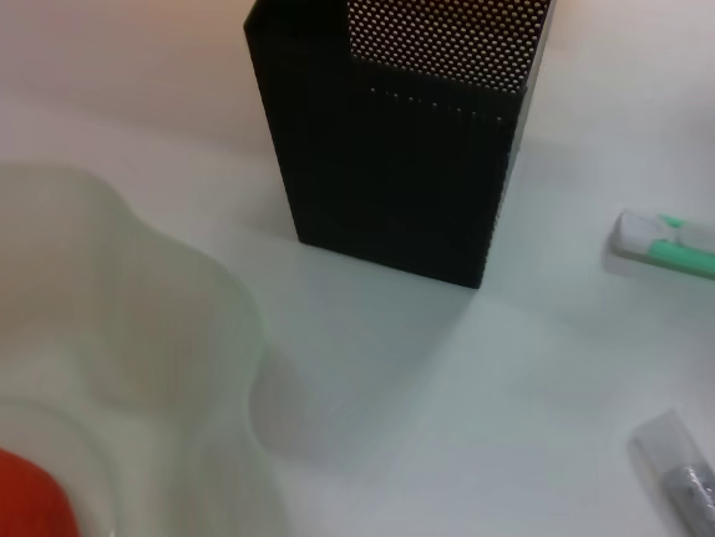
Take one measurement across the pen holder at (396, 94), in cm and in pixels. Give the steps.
True size ≈ 7.1 cm
Edge pixels: (258, 81), (518, 142)
Size in pixels = √((518 − 258)² + (142 − 81)²) = 267 px
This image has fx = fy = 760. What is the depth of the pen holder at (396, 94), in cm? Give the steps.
Depth = focal length × true size / size in pixels = 760 × 7.1 / 267 = 20.2 cm
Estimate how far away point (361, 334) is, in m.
0.268
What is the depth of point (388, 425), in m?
0.254
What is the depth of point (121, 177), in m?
0.302
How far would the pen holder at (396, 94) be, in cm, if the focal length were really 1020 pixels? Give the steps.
Depth = focal length × true size / size in pixels = 1020 × 7.1 / 267 = 27.1 cm
